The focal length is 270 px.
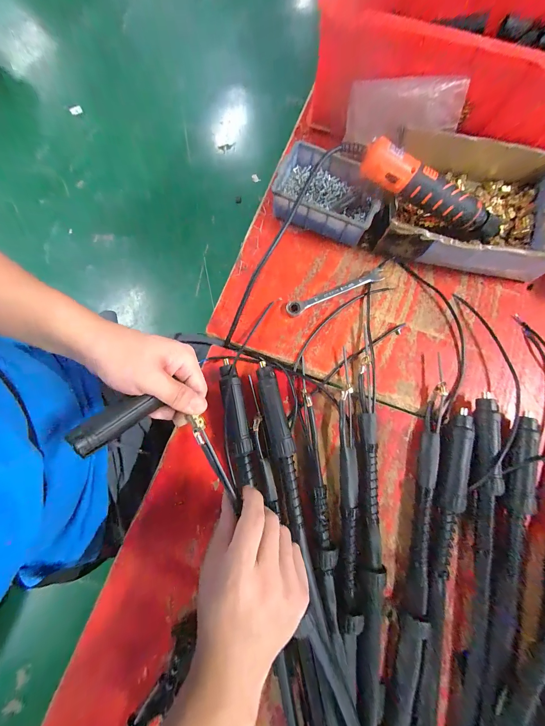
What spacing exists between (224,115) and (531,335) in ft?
5.93

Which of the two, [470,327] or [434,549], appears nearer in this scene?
[434,549]

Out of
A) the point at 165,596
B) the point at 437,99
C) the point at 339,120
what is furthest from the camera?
the point at 339,120

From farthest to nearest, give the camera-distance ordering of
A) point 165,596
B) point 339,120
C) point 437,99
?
point 339,120 → point 437,99 → point 165,596

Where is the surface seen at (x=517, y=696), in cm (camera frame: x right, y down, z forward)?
(25.3, 34.5, 28.0)

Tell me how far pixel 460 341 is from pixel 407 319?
8.0 cm

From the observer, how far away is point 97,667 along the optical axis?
0.32 m

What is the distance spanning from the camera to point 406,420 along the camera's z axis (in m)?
0.36

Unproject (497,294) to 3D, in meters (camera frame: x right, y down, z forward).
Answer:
(0.337, -0.102, 0.407)

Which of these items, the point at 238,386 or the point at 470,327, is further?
the point at 470,327

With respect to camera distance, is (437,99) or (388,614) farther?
(437,99)

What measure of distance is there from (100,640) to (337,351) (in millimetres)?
456

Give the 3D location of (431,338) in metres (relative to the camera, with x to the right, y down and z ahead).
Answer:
(0.227, -0.034, 0.387)

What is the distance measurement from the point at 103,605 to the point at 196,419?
268 millimetres

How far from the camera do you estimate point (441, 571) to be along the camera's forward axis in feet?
0.99

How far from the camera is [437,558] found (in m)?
0.31

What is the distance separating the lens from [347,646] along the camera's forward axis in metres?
0.29

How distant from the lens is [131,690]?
30.2 cm

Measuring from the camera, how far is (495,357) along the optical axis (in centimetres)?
38.2

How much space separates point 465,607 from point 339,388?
28.7cm

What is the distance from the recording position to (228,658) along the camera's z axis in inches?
8.30

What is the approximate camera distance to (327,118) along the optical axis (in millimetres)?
430

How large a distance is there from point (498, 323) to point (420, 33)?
374 mm
